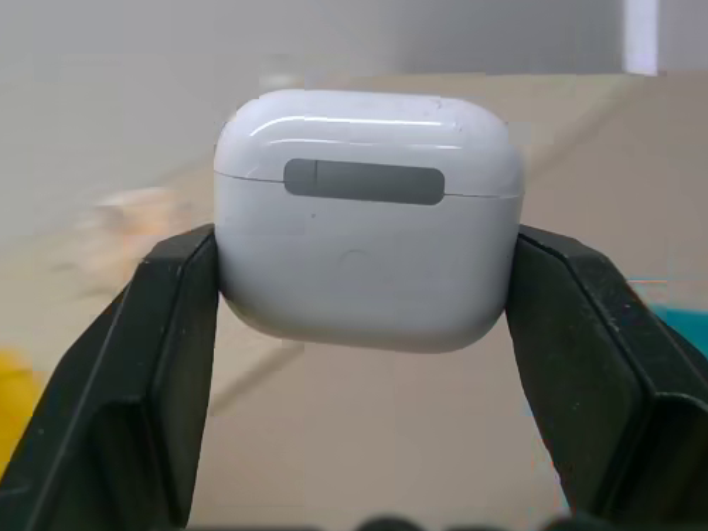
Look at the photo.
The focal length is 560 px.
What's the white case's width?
48mm

